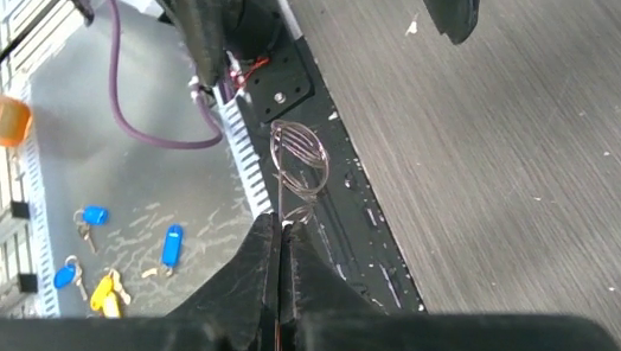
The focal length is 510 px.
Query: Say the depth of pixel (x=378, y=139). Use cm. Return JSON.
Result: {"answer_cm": 47}
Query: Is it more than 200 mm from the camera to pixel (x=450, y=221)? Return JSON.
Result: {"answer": true}
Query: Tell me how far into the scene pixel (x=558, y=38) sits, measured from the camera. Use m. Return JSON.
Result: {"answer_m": 0.41}
